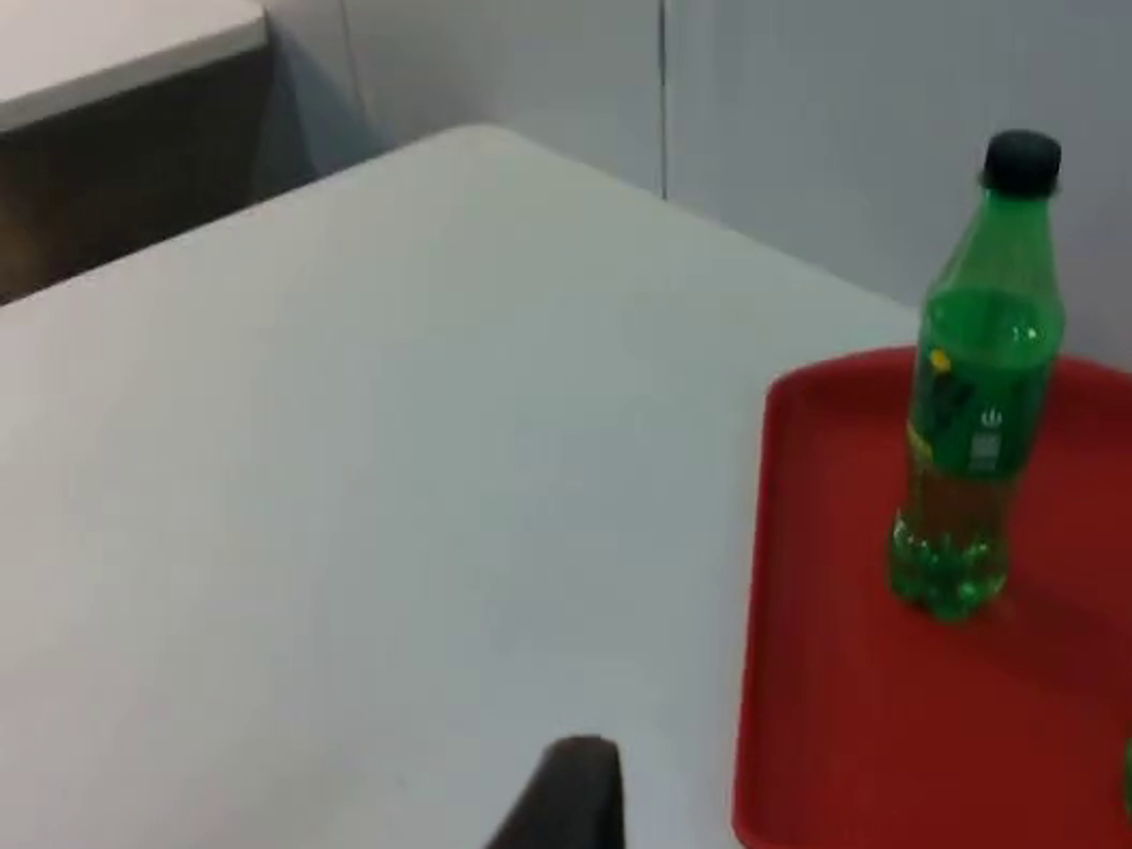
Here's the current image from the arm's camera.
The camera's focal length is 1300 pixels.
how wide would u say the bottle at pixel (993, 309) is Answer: ~5.5 cm.
